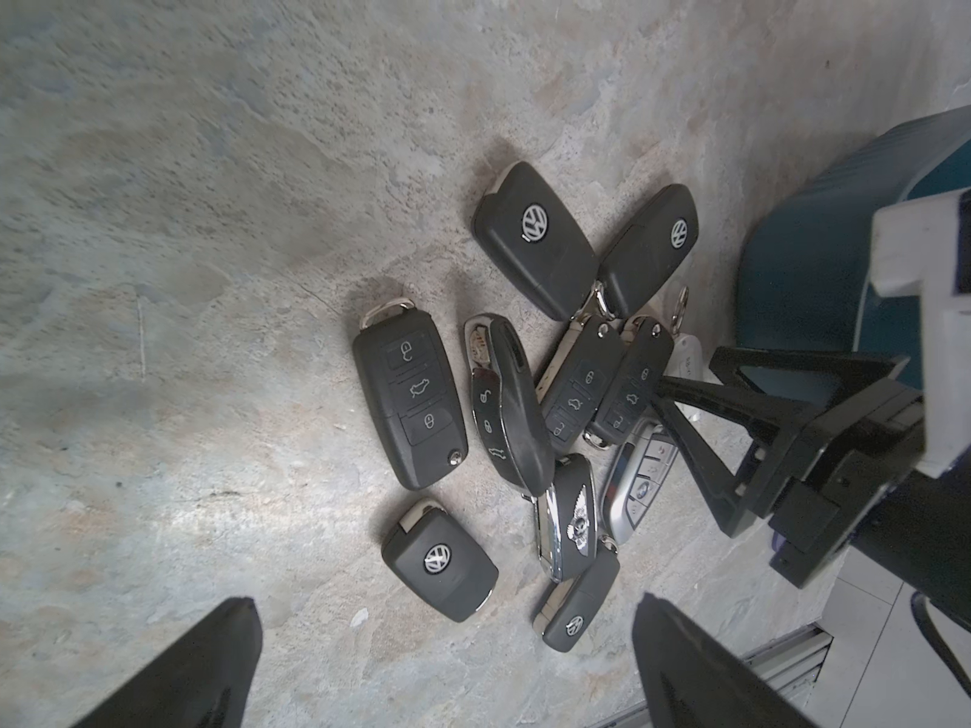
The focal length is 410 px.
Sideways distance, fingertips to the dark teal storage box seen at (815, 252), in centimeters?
19.6 centimeters to the right
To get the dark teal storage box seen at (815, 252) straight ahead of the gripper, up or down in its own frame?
up
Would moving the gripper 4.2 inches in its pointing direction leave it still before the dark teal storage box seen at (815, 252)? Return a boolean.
true
